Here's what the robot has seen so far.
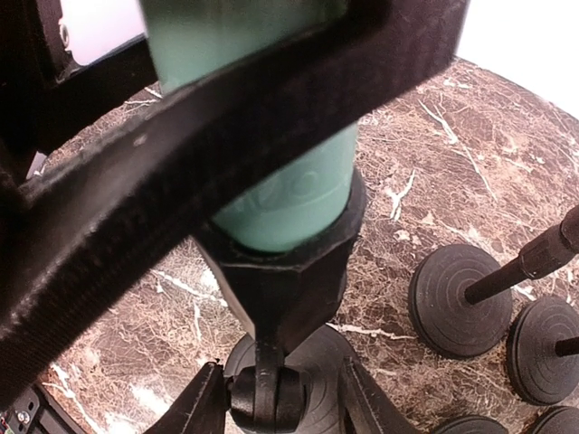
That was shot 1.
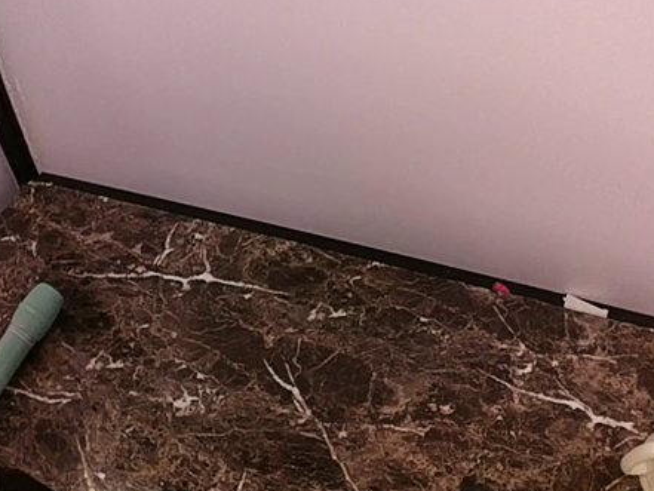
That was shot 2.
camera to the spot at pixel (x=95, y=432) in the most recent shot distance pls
About 44.9 centimeters.

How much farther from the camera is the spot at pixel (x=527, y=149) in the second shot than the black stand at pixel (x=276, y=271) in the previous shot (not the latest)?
42.7 centimeters.

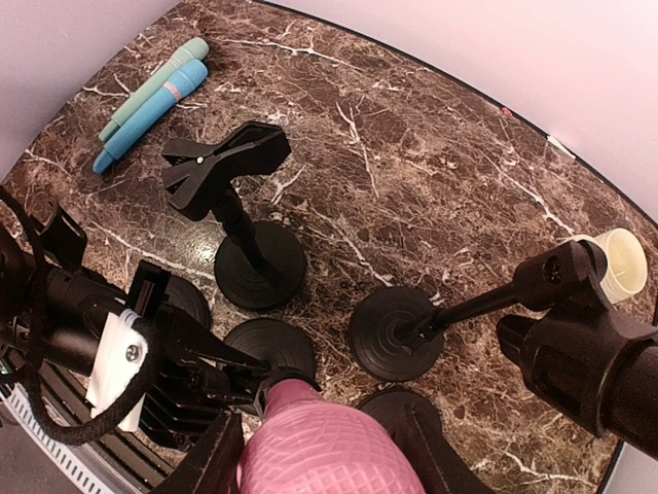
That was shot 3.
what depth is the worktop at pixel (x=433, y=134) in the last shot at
About 48.9 centimeters.

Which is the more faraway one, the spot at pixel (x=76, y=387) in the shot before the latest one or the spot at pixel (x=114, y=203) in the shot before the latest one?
The spot at pixel (x=114, y=203) in the shot before the latest one.

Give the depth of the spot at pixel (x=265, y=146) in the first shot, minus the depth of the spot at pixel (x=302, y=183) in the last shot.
-42.6 centimeters.

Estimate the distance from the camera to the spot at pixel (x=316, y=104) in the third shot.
About 50.0 centimeters.

